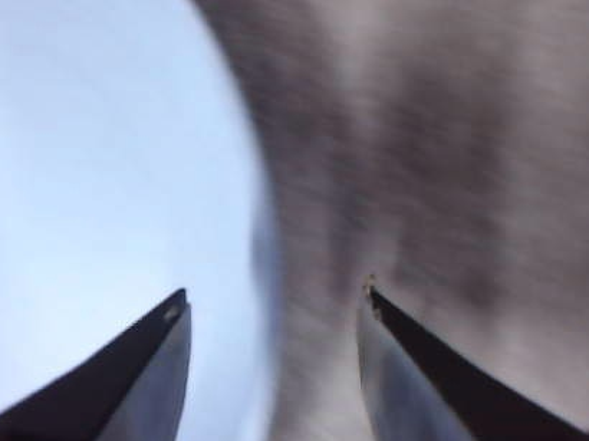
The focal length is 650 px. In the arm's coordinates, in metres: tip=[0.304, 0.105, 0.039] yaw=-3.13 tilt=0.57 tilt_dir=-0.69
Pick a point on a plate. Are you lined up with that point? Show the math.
Plate: pixel (36, 161)
Going straight down, the gripper lands at: (340, 304)
Error right in the image ≈ -0.088 m
Error up in the image ≈ 0.033 m
Image right, in the arm's axes = (cos(yaw), sin(yaw)) = (cos(-3.13), sin(-3.13)) = (-1.000, -0.012)
Image up, in the arm's axes = (-sin(yaw), cos(yaw)) = (0.012, -1.000)
Move = error right × image right + error up × image up = -0.088 × (-1.000, -0.012) + 0.033 × (0.012, -1.000) = (0.088, -0.032) m
Target = tip + move = (0.304, 0.105) + (0.088, -0.032) = (0.392, 0.073) m
Length of the move = √(0.088² + (-0.032)²) = 0.094 m
Lined up (within 0.02 m)? 0.094 ≥ 0.02, so no
